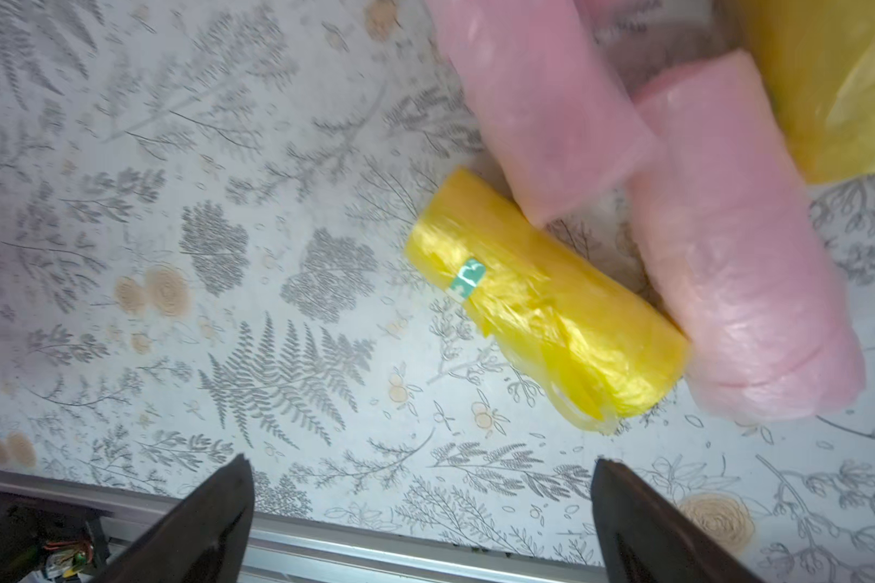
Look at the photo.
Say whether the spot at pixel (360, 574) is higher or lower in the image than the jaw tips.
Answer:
In the image, the spot at pixel (360, 574) appears lower than the jaw tips.
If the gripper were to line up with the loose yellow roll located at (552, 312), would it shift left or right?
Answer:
For the loose yellow roll located at (552, 312), it's right.
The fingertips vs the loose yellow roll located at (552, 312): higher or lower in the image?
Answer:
The fingertips are lower in the image.
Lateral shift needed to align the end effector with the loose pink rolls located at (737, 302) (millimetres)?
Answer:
126 millimetres right.
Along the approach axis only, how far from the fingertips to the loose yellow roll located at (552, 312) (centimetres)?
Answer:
7.9 centimetres ahead.
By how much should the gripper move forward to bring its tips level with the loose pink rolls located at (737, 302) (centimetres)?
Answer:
Roughly 6.5 centimetres.
